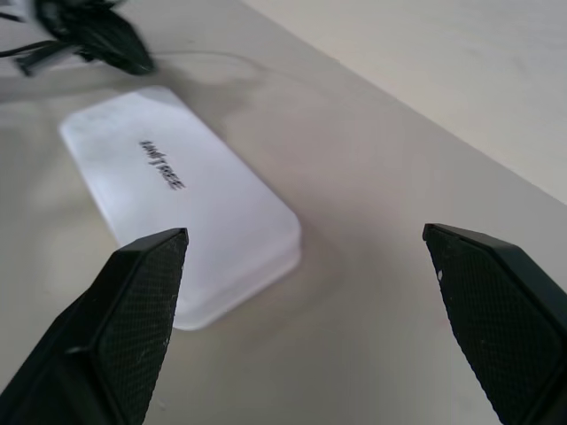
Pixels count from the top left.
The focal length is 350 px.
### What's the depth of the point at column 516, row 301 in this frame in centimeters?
6.4

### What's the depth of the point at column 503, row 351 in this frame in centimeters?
6.7

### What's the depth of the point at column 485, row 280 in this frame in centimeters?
7.3

